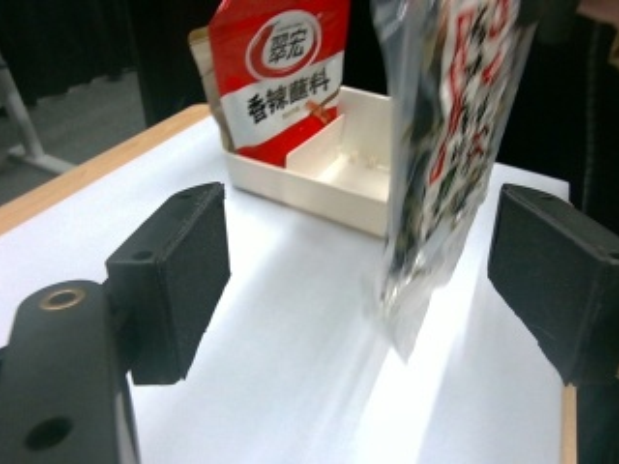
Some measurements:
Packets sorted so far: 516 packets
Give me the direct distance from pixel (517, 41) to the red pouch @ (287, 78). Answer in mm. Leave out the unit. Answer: 257
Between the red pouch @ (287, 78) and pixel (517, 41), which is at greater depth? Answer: red pouch @ (287, 78)
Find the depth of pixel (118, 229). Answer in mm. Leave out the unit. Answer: 429
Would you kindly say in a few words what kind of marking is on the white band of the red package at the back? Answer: Black Chinese characters
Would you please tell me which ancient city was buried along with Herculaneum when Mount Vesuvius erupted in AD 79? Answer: Pompeii
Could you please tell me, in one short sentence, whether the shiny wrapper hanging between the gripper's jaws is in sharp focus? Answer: No, the shiny wrapper looks blurry.
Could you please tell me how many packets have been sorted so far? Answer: 516 packets
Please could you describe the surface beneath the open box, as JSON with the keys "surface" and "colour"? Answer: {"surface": "tabletop", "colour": "white"}
